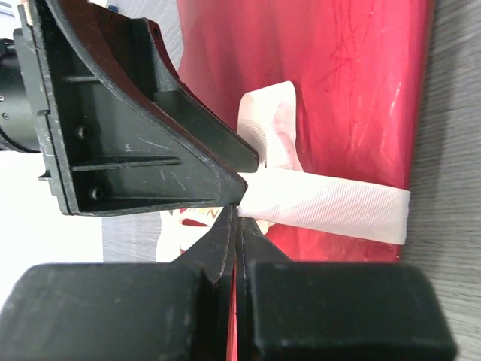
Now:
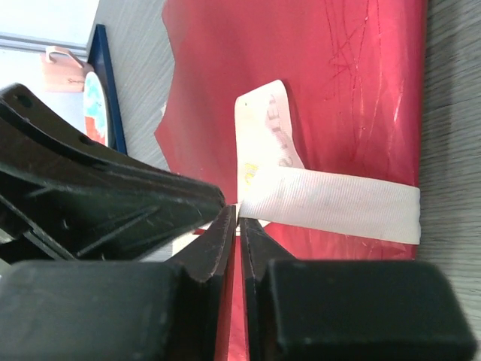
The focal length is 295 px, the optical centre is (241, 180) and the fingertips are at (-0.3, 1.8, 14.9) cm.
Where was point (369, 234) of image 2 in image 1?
[360, 234]
